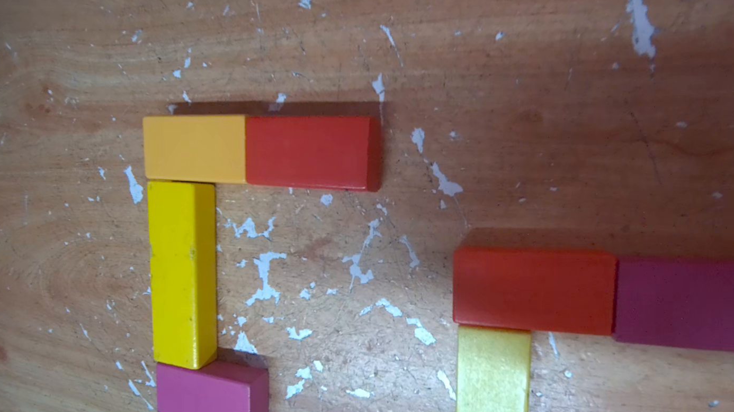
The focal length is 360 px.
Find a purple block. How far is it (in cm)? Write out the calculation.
Location: (691, 303)
Opposite edges: (718, 350), (725, 261)
Size in the image = √((725 - 718)² + (350 - 261)²) = 89 px
Real size ≈ 2.9 cm
Depth = focal length · real size / size in the image = 360 · 2.9 / 89 = 11.7 cm
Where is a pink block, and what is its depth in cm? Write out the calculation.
Location: (218, 396)
Opposite edges: (156, 380), (268, 406)
Size in the image = √((268 - 156)² + (406 - 380)²) = 115 px
Real size ≈ 6.4 cm
Depth = focal length · real size / size in the image = 360 · 6.4 / 115 = 20.0 cm
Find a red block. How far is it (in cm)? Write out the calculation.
Location: (307, 152)
Opposite edges: (247, 152), (382, 154)
Size in the image = √((382 - 247)² + (154 - 152)²) = 135 px
Real size ≈ 6.2 cm
Depth = focal length · real size / size in the image = 360 · 6.2 / 135 = 16.5 cm
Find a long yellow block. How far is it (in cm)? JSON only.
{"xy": [494, 352], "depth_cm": 14.4}
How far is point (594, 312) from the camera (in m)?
0.131
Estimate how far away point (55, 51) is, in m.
0.209
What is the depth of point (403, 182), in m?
0.161
